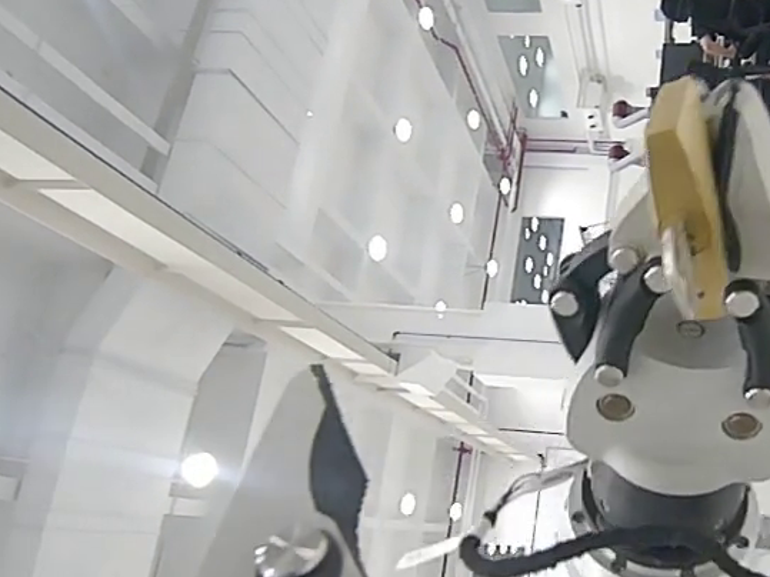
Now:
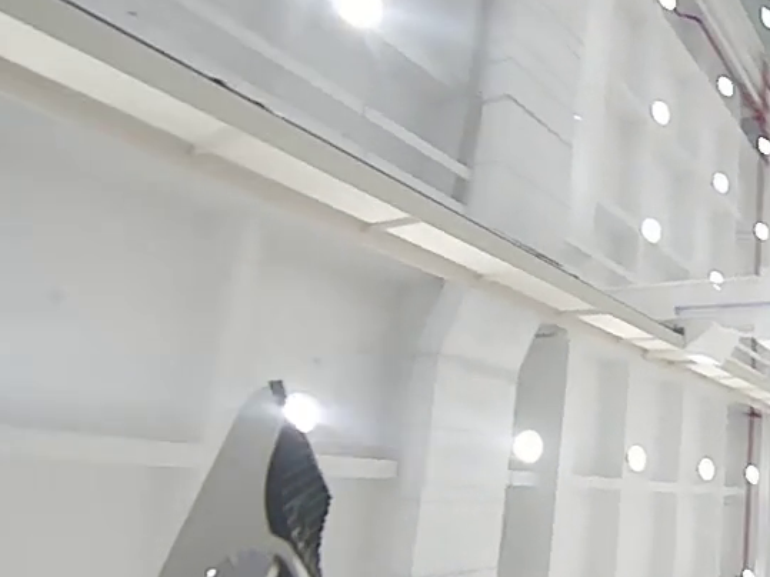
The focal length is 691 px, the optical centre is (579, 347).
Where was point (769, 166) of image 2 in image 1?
[507, 206]
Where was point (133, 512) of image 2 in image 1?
out of view
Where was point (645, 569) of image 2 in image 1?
out of view
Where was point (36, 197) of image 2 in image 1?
out of view
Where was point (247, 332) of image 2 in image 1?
out of view
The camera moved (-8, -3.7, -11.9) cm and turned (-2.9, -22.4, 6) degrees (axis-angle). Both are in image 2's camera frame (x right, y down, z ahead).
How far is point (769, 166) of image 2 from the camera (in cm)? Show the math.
Match in image 1: (507, 206)
Lens distortion: small
Corrected for the turn = (507, 206) rotated by (2.9, 22.4, -6) degrees = (766, 158)
Shift in y = 158 - 166 = -8 px, too small to triangulate
Estimated depth: about 782.6 cm
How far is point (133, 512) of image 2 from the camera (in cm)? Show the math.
Match in image 1: out of view, so can't triangulate
Estimated depth: about 295.4 cm
